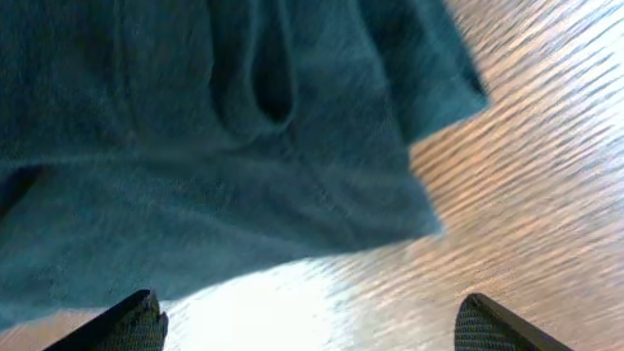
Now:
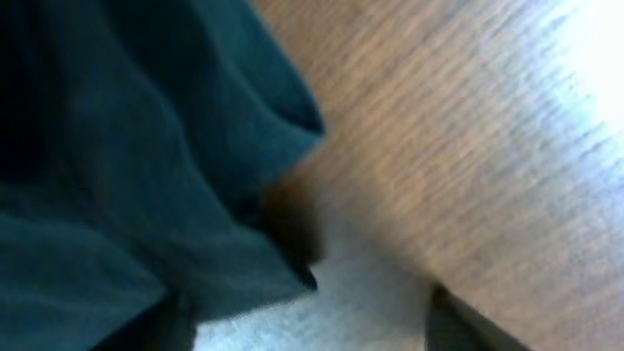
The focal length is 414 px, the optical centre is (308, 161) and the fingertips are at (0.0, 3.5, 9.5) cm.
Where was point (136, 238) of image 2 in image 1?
[319, 177]
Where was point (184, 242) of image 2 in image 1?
[360, 183]
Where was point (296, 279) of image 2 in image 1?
[428, 221]
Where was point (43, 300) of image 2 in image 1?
[211, 222]
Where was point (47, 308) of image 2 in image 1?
[211, 226]
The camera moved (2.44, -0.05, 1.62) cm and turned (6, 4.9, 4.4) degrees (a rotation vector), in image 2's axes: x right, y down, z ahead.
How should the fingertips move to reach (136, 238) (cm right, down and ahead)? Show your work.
Match in image 1: (319, 177)
Lens distortion: small
With the camera's turn undone = (319, 177) rotated by (-6, -4.9, -4.4) degrees = (286, 221)
Disparity in x = 286 - 136 = 150 px
Pixels from centre = 286 - 308 = -22 px
Depth = (focal length × move right - pixels from centre × move ahead) / disparity = (414 × 2.44 - (-22) × 1.62) / 150 = (1010.16 - (-35.64)) / 150 = 1045.8 / 150 = 7.0 cm
Right of the camera = (x - centre x) × depth / focal length = (136 - 308) × 7.0 / 414 = -2.9 cm
Down from the camera = (y - centre y) × depth / focal length = (238 - 161) × 7.0 / 414 = 1.3 cm
Offset = (right, down, depth) - fingertips = (-2.9, 1.3, 7.0) - (0.0, 3.5, 9.5) = (-2.9, -2.2, -2.5) cm
Would closing now pinch that exact spot? no
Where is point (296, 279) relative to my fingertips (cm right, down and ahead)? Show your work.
Match in image 1: (428, 221)
Lens distortion: small
With the camera's turn undone = (428, 221) rotated by (-6, -4.9, -4.4) degrees = (398, 256)
Disparity in x = 398 - 296 = 102 px
Pixels from centre = 398 - 308 = 90 px
Depth = (focal length × move right - pixels from centre × move ahead) / disparity = (414 × 2.44 - 90 × 1.62) / 102 = (1010.16 - 145.8) / 102 = 864.36 / 102 = 8.5 cm
Right of the camera = (x - centre x) × depth / focal length = (296 - 308) × 8.5 / 414 = -0.2 cm
Down from the camera = (y - centre y) × depth / focal length = (279 - 161) × 8.5 / 414 = 2.4 cm
Offset = (right, down, depth) - fingertips = (-0.2, 2.4, 8.5) - (0.0, 3.5, 9.5) = (-0.2, -1.1, -1.0) cm
Would closing now pinch that exact spot? maybe
